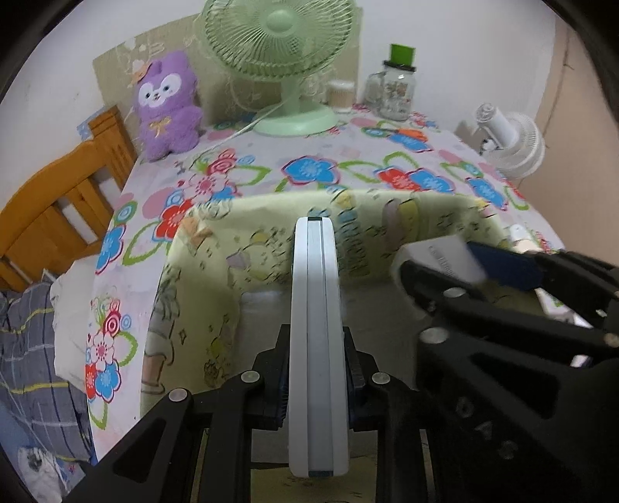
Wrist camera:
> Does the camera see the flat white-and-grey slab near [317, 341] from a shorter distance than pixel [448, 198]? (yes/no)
Yes.
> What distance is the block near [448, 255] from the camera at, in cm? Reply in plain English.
Seen from the camera, the block near [448, 255] lies at a depth of 11.8cm.
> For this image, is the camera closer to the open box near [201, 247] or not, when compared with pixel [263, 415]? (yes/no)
No.
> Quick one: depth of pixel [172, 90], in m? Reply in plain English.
The camera is separated from pixel [172, 90] by 0.274m.
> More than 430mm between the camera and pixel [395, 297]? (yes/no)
No.
